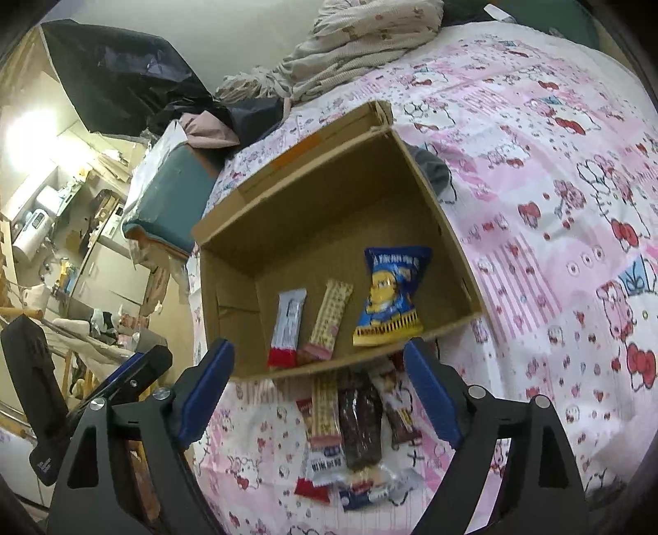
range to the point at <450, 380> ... 77 millimetres
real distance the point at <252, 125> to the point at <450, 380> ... 974 millimetres
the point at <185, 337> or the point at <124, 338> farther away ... the point at <124, 338>
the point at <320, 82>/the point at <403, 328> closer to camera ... the point at <403, 328>
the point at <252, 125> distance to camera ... 798 millimetres
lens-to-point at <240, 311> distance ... 342 millimetres
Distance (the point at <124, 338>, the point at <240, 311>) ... 2178 millimetres
